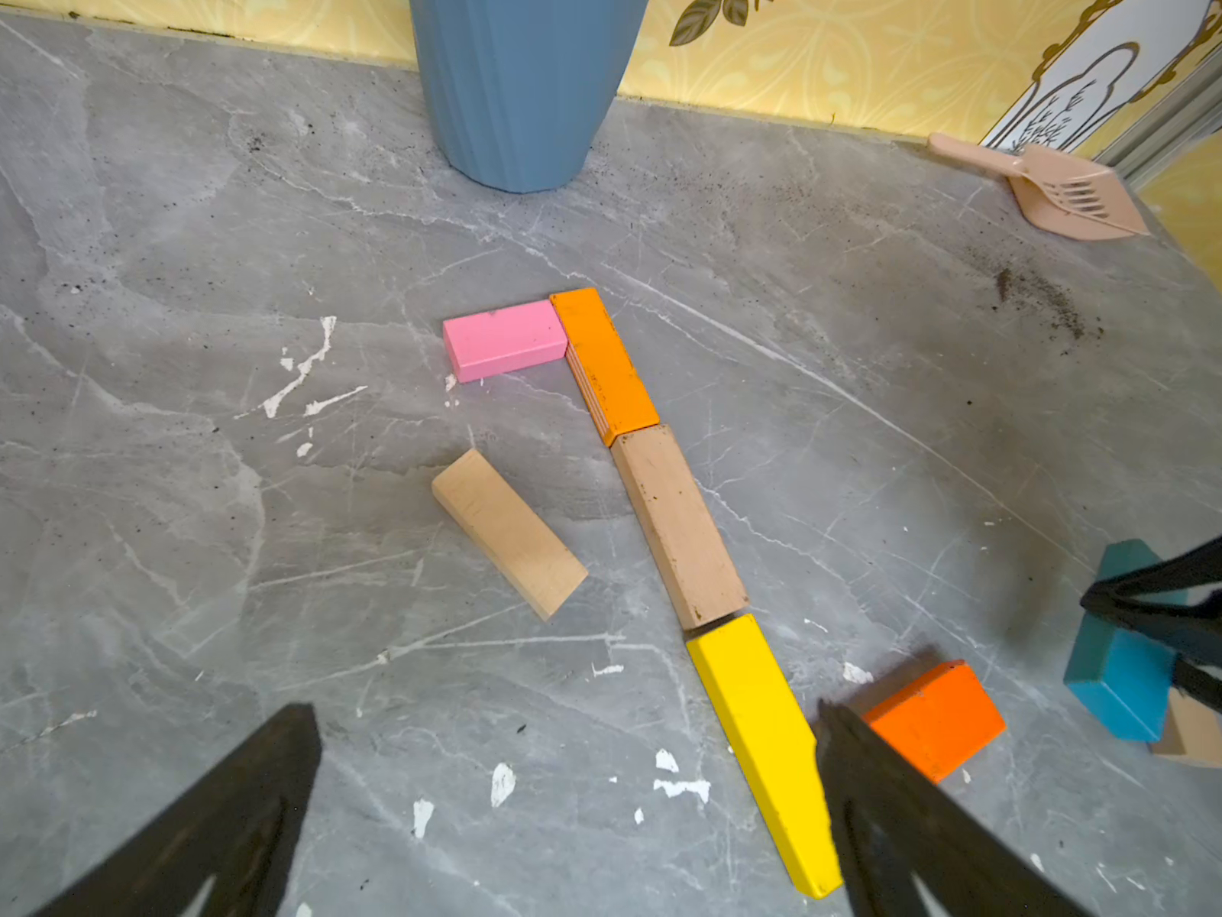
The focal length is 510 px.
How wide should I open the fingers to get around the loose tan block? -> 0.026 metres.
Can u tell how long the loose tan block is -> 0.075 metres.
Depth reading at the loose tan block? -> 0.221 metres.
